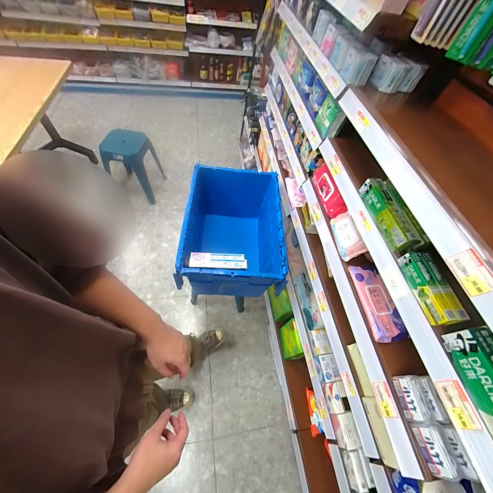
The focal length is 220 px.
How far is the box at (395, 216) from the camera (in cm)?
56.6
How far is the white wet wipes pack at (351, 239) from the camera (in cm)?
73.6
